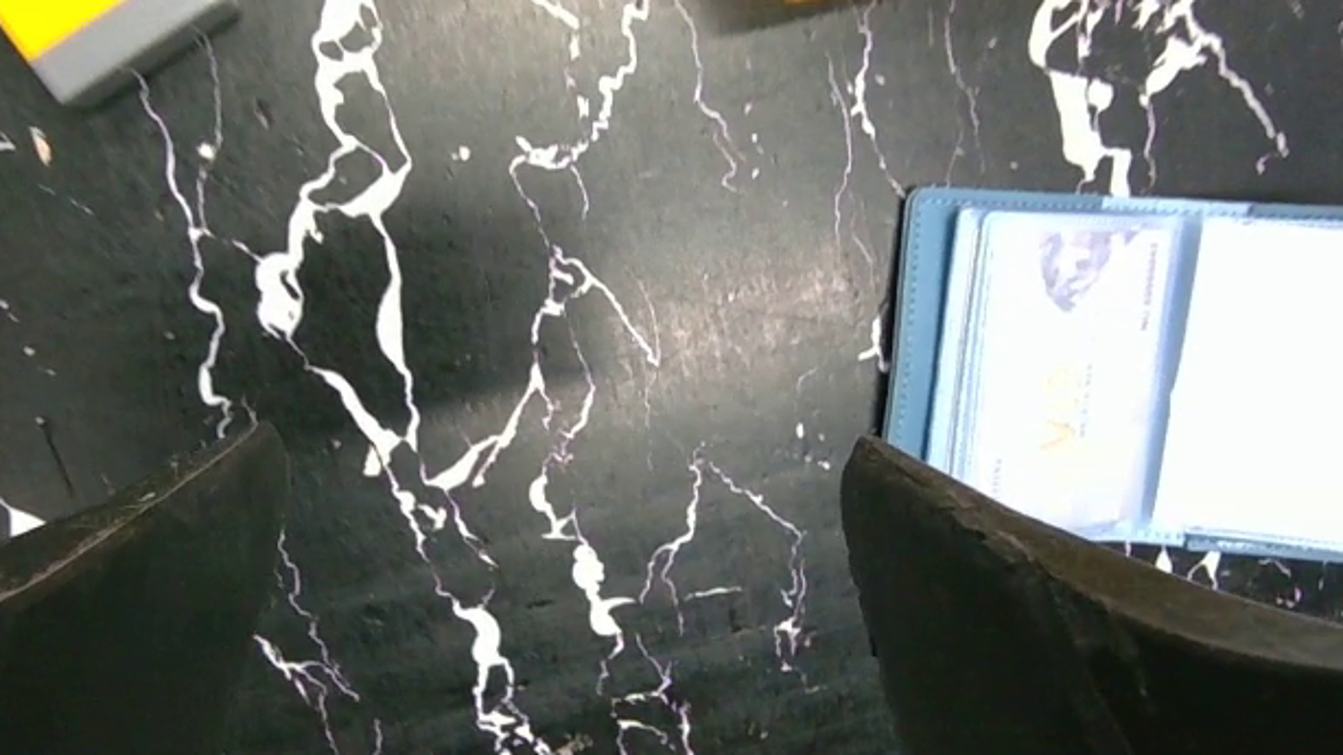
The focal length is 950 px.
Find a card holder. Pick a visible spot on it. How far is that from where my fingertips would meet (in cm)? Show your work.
Where the fingertips would meet: pixel (556, 450), depth ≈ 14.9 cm
Card holder: pixel (1280, 414), depth ≈ 26.5 cm
Ahead = object depth − fingertip depth = 26.5 − 14.9 = 11.6 cm
Right of the fingertips ≈ 20.3 cm
Down from the fingertips ≈ 0.4 cm
Distance = √(ahead² + right² + down²) = √(11.6² + 20.3² + 0.4²) = 23.4 cm
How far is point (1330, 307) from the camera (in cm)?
25.7
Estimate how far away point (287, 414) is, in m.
0.241
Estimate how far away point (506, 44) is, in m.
0.231
